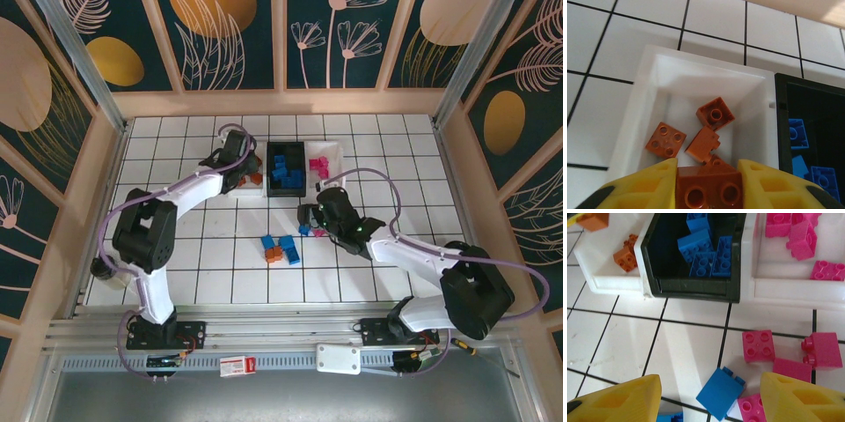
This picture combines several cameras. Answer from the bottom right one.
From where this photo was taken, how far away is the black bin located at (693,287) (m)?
0.212 m
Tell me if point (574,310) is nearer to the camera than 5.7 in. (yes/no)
No
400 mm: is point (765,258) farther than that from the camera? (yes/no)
No
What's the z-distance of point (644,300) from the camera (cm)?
27.8 cm
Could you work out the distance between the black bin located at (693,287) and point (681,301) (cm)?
5.2 cm
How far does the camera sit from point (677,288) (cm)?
21.9 cm
